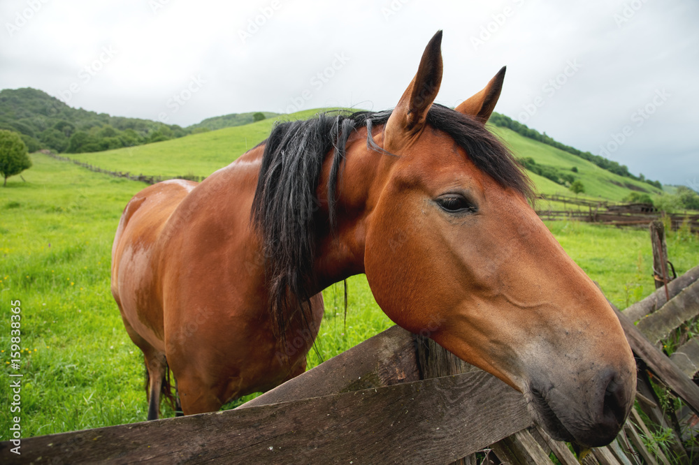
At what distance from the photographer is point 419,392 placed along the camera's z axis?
1400 millimetres

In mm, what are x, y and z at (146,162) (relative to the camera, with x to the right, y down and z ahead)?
(-23399, -8095, 41938)

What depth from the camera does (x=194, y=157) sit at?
4522 cm

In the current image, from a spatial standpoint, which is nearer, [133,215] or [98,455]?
[98,455]

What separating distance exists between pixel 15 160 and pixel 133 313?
116ft

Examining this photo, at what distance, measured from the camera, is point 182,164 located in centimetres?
4091

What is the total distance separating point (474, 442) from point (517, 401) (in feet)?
1.13

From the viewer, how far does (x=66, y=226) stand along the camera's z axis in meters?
13.2

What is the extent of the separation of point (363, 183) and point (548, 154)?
244 feet

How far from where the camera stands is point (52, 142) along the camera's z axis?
54469mm

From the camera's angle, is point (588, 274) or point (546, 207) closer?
point (546, 207)

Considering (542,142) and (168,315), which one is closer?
(168,315)

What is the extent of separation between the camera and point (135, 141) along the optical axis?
57.3 metres

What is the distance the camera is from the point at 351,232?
1892mm

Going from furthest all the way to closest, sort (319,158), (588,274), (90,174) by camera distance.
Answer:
(90,174) → (588,274) → (319,158)

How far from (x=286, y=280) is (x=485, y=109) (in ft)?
4.61

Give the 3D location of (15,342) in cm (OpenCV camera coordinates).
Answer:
(-338, 112, 369)

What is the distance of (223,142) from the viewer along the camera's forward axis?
53156 mm

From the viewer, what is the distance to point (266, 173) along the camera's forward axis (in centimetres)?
208

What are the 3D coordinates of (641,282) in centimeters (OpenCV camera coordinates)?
(665, 114, 829)

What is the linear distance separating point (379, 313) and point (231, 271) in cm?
396

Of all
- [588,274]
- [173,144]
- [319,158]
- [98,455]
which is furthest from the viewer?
[173,144]

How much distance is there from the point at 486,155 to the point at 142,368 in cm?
516
